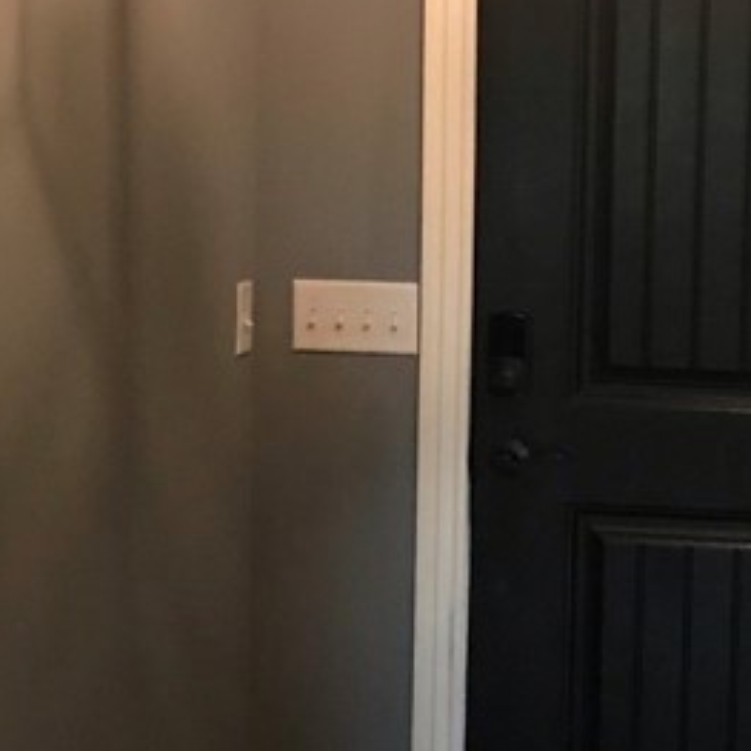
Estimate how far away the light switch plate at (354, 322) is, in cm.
394.8
